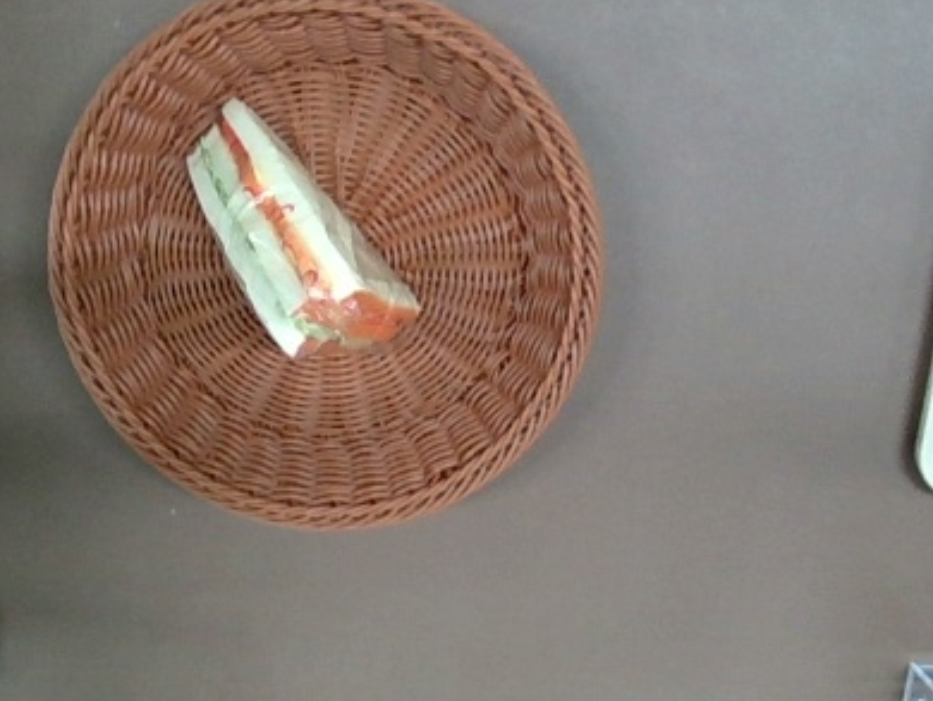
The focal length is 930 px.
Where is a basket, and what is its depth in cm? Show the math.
Position in the image: (417, 118)
Opposite edges: (51, 253), (601, 253)
Span in pixels = 601 − 51 = 550 px
Physical span ≈ 28.8 cm
Depth = focal length × physical span ÷ span in pixels = 930 × 28.8 ÷ 550 = 48.7 cm
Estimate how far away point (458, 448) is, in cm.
53.3
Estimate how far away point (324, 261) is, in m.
0.424
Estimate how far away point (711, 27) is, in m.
0.511
